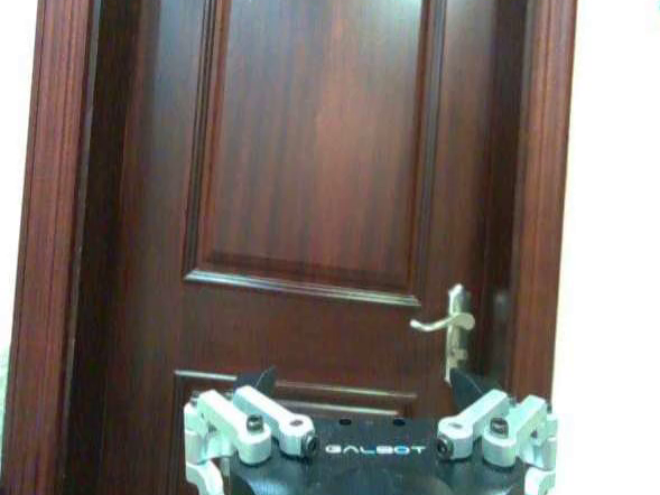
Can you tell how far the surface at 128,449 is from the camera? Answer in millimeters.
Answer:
The surface at 128,449 has a depth from the camera of 650 mm.
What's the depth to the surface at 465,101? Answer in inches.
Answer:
The distance between the lens and the surface at 465,101 is 27.4 in.
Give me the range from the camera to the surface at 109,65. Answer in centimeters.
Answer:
In this image, the depth of the surface at 109,65 is roughly 60.2 cm.
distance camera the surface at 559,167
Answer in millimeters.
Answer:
The surface at 559,167 appears at a camera distance of 579 mm.
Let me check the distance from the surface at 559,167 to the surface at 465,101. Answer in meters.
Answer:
The segment joining the surface at 559,167 and the surface at 465,101 has a length of 0.199 m.
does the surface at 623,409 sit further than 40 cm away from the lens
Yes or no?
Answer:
Yes.
